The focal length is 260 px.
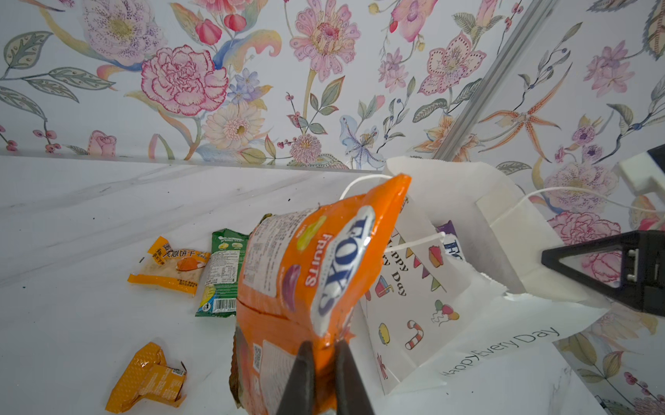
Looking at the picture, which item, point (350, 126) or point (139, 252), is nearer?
point (139, 252)

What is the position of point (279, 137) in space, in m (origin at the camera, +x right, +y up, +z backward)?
(-0.141, 0.171, -0.675)

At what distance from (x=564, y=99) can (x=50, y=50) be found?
1015 millimetres

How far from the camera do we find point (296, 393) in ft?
0.225

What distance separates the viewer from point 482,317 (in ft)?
0.771

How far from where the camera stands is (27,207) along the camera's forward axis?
40.7cm

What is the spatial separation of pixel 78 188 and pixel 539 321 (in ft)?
2.305

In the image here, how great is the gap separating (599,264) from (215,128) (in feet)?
2.871

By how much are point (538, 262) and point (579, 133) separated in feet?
1.531

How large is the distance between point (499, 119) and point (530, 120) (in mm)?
79

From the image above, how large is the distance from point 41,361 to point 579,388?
847 mm

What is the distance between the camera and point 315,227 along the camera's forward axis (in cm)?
10.6

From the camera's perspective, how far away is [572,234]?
595 mm

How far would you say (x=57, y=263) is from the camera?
366 mm

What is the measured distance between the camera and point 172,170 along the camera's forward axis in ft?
1.830

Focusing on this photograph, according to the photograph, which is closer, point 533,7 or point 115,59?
point 115,59

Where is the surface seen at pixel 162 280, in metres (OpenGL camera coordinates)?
(-0.252, -0.101, -0.376)

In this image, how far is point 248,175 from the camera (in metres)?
0.623

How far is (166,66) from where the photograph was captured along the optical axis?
19.47 inches

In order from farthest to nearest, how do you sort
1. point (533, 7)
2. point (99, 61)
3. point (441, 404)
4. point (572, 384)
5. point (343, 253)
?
point (533, 7), point (572, 384), point (99, 61), point (441, 404), point (343, 253)

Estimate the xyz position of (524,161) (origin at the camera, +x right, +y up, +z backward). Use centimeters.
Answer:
(49.0, 10.9, -68.1)

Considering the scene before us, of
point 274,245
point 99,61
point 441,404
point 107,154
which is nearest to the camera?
point 274,245

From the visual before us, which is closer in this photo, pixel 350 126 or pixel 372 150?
pixel 350 126
